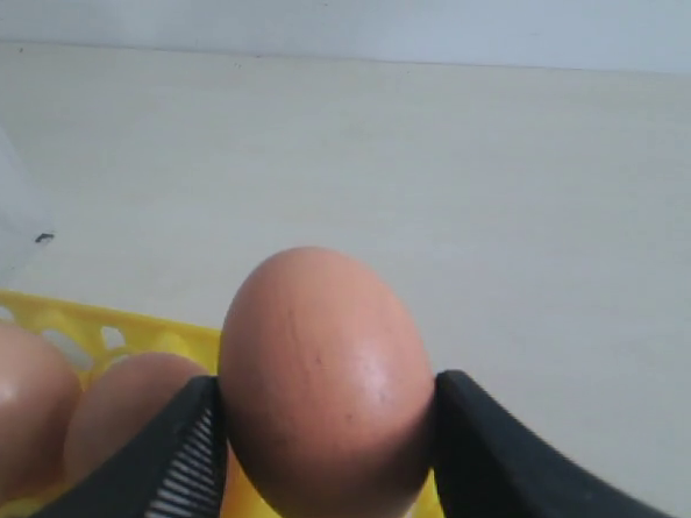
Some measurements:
- What's the image-vertical offset of the brown egg near (323, 390) from the gripper's line in the wrist camera (centimeters)?
- Moving 1.9 centimeters up aligns it.
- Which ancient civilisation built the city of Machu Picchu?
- Machu Picchu was built by the Inca civilisation.
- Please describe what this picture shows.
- A dark two-fingered gripper is holding an object above a pale surface, beside a yellow holder containing similar objects.
- Is the brown egg near (323, 390) left or right of the gripper, and by how much (centimeters)?
- I'd say 0.1 centimeters to the left.
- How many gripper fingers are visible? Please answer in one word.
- Two
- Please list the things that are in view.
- Brown eggs, a yellow container, a pair of dark gripper fingers and a pale surface are in view.
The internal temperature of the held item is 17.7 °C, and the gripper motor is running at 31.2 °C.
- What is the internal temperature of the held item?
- 17.7 °C
